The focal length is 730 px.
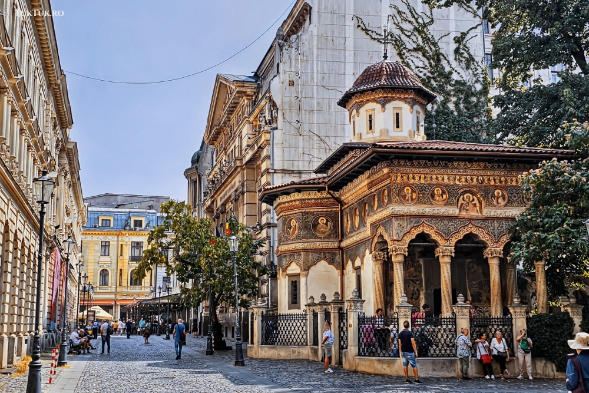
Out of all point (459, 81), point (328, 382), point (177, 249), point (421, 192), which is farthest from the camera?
point (459, 81)

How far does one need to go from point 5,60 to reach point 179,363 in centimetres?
1216

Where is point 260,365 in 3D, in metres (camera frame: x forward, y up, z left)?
(23.98, -5.57, 1.14)

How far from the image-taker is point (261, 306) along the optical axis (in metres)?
27.8

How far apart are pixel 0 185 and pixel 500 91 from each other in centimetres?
3073

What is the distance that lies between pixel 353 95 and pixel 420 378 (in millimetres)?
16108

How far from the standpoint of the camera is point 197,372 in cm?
2184

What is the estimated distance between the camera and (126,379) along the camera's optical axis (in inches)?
787

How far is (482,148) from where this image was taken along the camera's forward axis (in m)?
23.6

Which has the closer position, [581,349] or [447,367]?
[581,349]

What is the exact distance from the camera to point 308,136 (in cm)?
3841

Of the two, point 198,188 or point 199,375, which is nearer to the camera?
point 199,375

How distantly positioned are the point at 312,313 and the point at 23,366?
9.81 meters

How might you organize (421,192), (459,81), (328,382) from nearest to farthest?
(328,382) < (421,192) < (459,81)

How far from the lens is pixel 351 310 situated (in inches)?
837

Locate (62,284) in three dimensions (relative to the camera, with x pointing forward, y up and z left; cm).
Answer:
(4803, -585, 1535)

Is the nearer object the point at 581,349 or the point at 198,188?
the point at 581,349

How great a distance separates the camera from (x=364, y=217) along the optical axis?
26.6m

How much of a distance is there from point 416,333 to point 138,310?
63438mm

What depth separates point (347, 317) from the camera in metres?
21.9

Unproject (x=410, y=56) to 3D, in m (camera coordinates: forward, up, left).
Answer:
(41.47, 8.02, -6.65)

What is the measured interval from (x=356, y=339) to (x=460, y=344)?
3.16m

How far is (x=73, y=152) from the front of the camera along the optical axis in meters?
47.3
